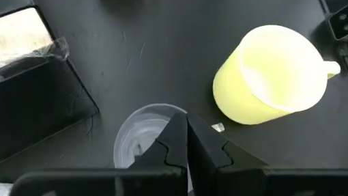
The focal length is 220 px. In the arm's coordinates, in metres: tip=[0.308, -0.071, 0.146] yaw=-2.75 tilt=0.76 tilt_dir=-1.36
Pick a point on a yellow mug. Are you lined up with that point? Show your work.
Yellow mug: at (273, 83)
Where the gripper would land if lowered vertically: (153, 153)
Offset right in the picture ~ 0.136 m
Offset up in the picture ~ 0.077 m
Picture right, in the arm's axes = (cos(yaw), sin(yaw)) = (cos(-2.75), sin(-2.75)) = (-0.924, -0.382)
Picture up, in the arm's axes = (-sin(yaw), cos(yaw)) = (0.382, -0.924)
Move = offset right * picture right + offset up * picture up = 0.136 * (-0.924, -0.382) + 0.077 * (0.382, -0.924) = (-0.096, -0.123) m
Goal = tip + move = (0.308, -0.071) + (-0.096, -0.123) = (0.212, -0.194) m
Length of the move = sqrt((-0.096)**2 + (-0.123)**2) = 0.156 m
Lined up (within 0.02 m)? 0.156 >= 0.02, so no
